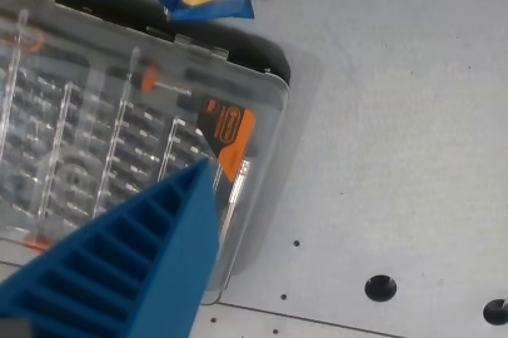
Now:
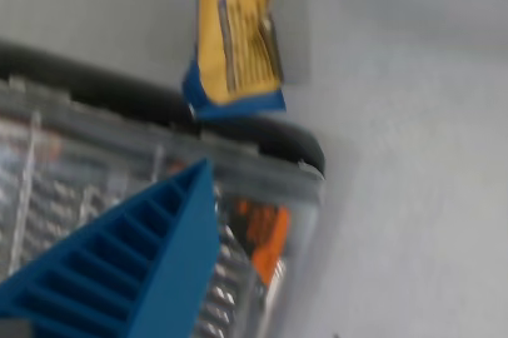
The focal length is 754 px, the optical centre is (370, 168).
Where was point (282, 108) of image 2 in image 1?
[250, 16]
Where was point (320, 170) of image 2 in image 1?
[286, 80]
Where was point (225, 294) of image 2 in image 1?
hidden
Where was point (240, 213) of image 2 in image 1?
[209, 110]
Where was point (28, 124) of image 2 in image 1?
[15, 20]
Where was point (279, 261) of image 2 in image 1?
[244, 159]
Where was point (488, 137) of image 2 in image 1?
[441, 56]
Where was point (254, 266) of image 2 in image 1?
[220, 161]
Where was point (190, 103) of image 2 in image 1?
[165, 5]
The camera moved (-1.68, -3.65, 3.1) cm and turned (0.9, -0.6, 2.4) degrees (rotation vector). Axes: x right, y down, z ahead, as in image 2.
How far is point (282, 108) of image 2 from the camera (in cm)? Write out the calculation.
Same point in image 1: (250, 16)
Lens distortion: small
Corrected for the turn = (250, 16) rotated by (-0.9, 0.6, -2.4) degrees = (252, 33)
Parallax in y = 33 − 108 = -75 px
Pixels from centre = 33 − 168 = -135 px
Depth = (focal length × move down − pixels from centre × move ahead) / parallax = (754 × (-3.65) − (-135) × 3.1) / (-75) = (-2752.1 − (-418.5)) / (-75) = -2333.6 / (-75) = 31.1 cm
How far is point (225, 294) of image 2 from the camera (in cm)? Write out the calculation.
Same point in image 1: hidden, so can't triangulate
Depth by eye ≈ 34.4 cm
